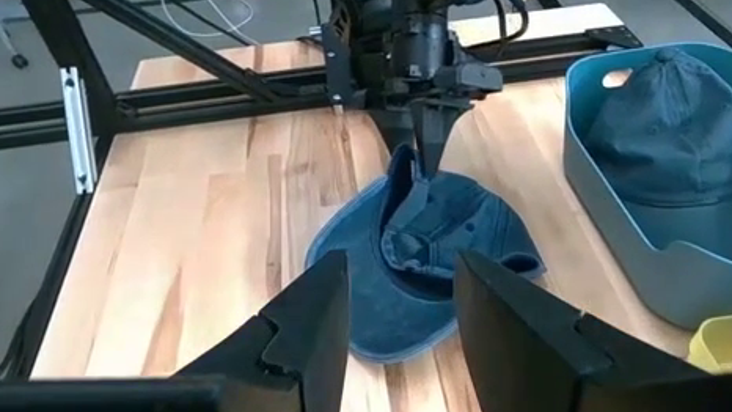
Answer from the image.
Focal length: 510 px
A straight line from the surface at (148, 143) to the surface at (519, 69) would be 51.5 cm long.
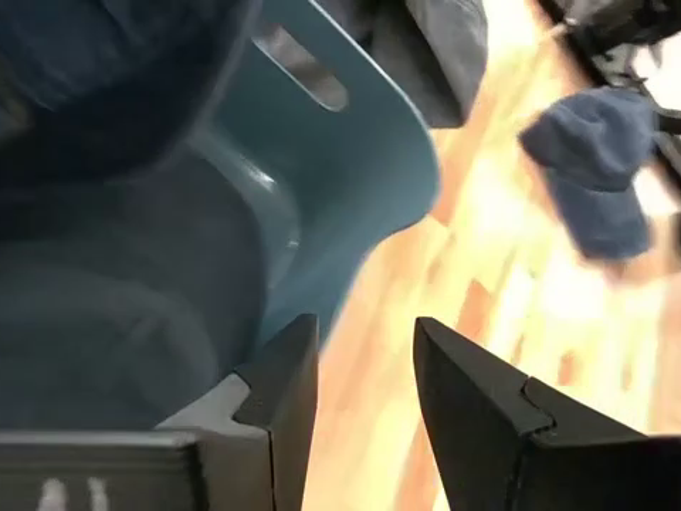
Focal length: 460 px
A straight line from the surface at (220, 348) to the surface at (477, 53) would be 22.7 cm long.
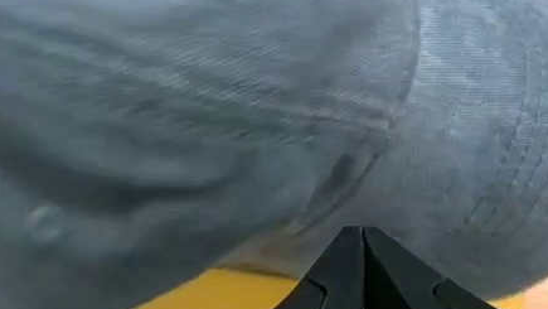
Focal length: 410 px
A straight line from the surface at (290, 305) to the surface at (325, 302) would be 0.6 cm long.
